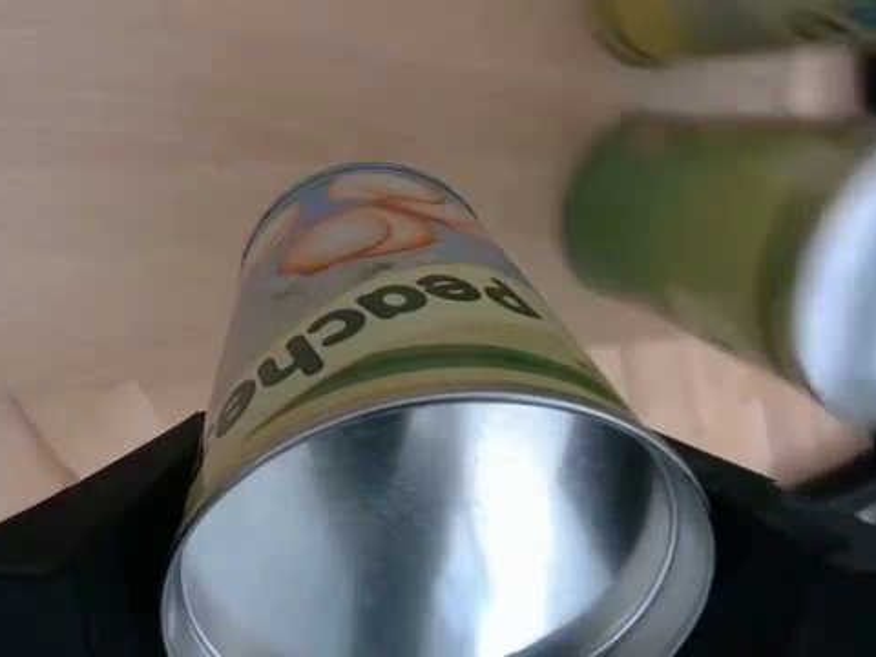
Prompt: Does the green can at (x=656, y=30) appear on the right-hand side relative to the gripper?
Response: Yes.

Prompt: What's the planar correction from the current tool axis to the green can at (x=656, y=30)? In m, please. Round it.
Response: Right 0.08 metres, up 0.08 metres.

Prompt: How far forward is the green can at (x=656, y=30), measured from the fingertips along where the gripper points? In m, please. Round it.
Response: Approximately 0.10 metres.

